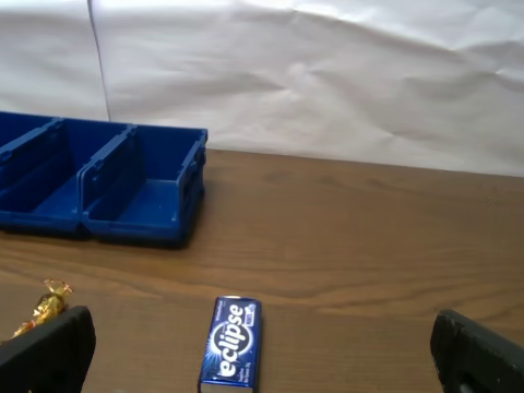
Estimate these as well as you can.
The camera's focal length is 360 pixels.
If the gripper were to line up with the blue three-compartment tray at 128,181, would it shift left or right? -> Left.
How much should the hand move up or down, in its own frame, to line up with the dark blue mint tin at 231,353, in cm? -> Down: 14.4 cm.
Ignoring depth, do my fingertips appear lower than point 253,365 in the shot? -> No.
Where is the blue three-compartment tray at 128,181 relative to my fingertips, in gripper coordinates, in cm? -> Left: 17.7 cm, then down: 11.7 cm, then forward: 32.5 cm.
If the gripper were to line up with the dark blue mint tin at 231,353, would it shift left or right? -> Left.
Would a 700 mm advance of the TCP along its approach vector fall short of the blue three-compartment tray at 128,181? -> No.
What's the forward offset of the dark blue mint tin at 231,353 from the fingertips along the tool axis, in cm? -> 9.9 cm.
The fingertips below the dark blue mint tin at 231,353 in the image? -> No.
